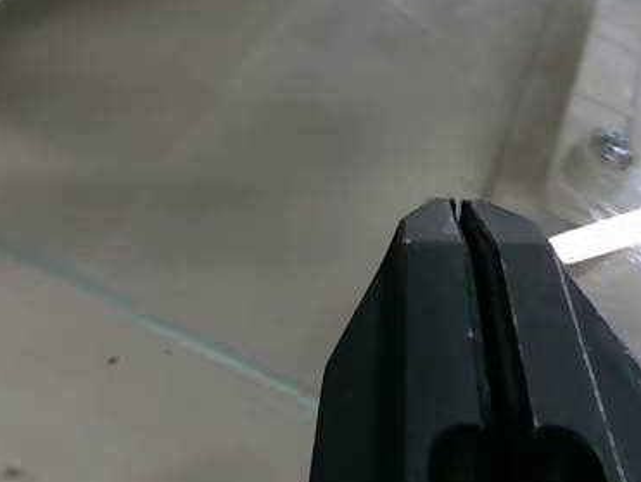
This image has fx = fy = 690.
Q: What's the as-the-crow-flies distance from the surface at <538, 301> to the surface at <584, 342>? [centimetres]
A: It comes to 0.6 centimetres.
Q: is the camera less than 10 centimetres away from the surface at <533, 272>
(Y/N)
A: Y
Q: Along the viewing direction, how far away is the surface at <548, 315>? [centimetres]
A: Maybe 6.5 centimetres.
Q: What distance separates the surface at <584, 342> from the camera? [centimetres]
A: 6.4 centimetres, roughly.
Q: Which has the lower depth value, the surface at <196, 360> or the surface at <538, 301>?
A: Going with the surface at <538, 301>.
